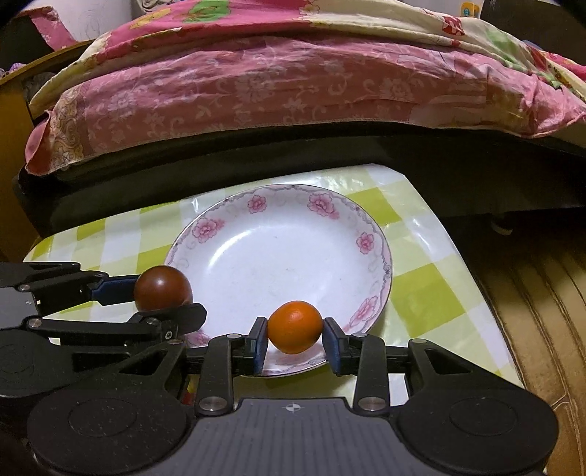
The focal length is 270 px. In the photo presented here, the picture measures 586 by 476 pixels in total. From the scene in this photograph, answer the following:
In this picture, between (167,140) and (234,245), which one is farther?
(167,140)

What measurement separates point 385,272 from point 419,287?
0.049 metres

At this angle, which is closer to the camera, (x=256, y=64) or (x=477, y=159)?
(x=256, y=64)

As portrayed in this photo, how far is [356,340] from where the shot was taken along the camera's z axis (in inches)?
4.07

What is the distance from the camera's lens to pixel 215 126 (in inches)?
10.84

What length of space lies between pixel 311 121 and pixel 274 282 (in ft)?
0.625

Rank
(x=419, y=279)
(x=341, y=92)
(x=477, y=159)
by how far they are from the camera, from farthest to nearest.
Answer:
(x=477, y=159), (x=341, y=92), (x=419, y=279)

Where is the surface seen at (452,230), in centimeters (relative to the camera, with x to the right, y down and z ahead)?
(41.5, -7.2, 62.3)

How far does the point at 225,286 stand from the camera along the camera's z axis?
0.741 feet

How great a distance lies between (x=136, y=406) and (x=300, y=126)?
1.009 ft

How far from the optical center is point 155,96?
241 mm

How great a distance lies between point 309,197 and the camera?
25.6 centimetres

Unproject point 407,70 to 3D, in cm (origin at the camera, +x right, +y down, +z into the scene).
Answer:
(13.3, -22.1, 24.2)

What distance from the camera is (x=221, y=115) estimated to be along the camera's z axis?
0.877 feet

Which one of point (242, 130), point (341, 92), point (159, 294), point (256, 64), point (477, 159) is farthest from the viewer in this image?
point (477, 159)

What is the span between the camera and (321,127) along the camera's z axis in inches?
11.43

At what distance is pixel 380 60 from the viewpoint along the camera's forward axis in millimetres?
238

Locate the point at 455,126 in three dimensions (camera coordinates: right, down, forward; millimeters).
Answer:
(217, -177, 288)

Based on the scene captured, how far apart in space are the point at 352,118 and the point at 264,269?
19.9 cm

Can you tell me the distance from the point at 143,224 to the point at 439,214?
0.427 metres

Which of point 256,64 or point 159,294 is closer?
point 159,294

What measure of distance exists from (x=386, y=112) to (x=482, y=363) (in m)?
0.281

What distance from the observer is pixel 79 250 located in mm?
272
